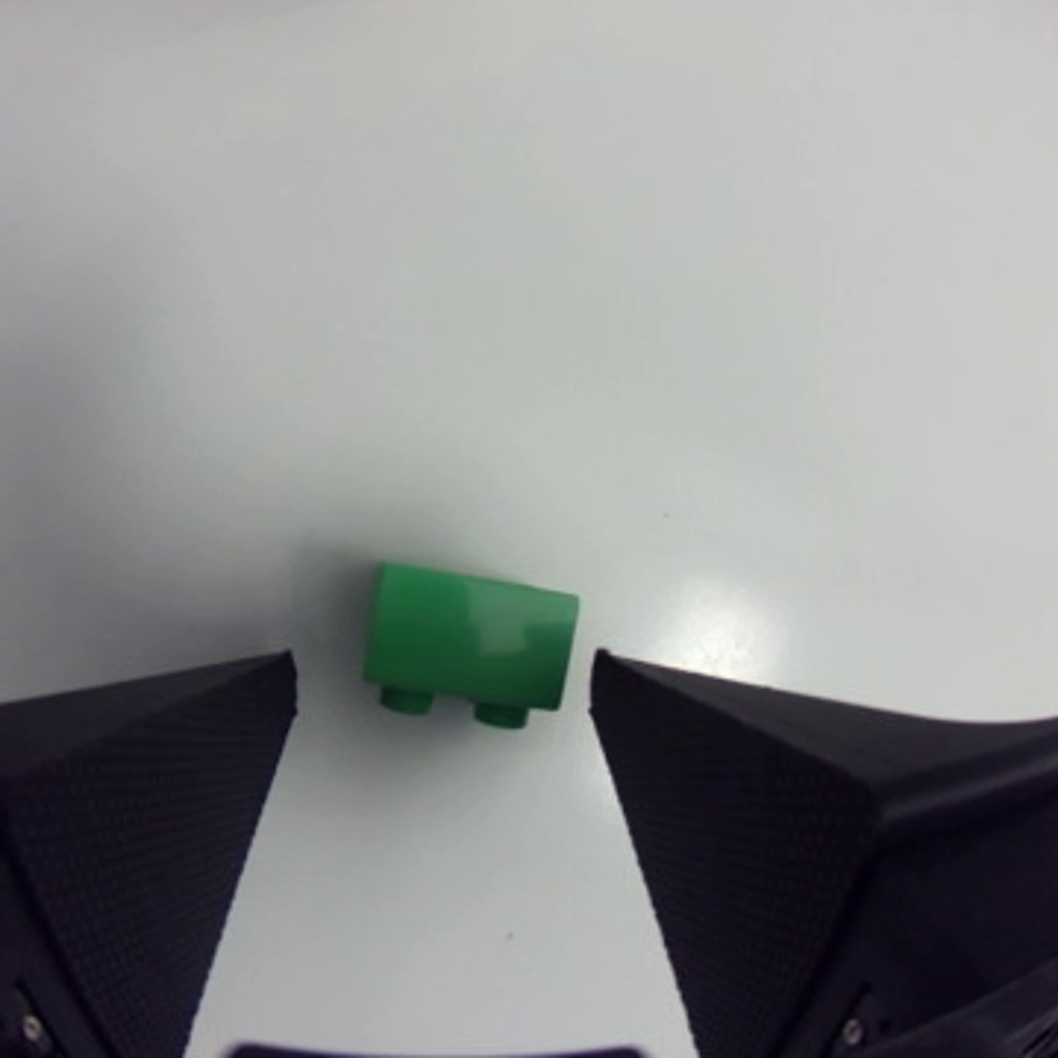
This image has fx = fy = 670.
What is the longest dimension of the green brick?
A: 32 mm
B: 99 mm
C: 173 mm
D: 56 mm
A: 32 mm
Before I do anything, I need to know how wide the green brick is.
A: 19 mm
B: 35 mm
A: 19 mm
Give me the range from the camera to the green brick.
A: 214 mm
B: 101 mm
B: 101 mm
